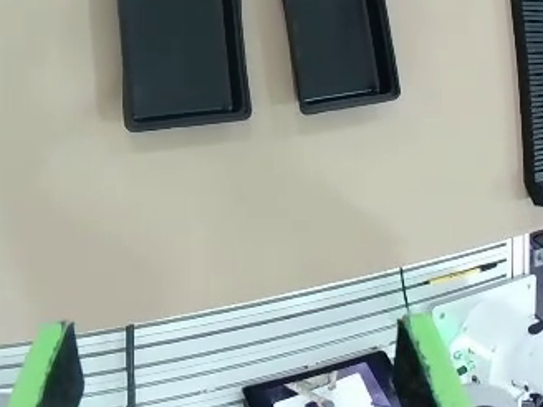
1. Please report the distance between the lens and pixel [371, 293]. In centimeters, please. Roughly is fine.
93cm
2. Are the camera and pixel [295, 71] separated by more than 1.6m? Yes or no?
no
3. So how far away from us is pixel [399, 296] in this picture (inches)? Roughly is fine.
37in
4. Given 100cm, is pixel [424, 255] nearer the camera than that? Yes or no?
yes
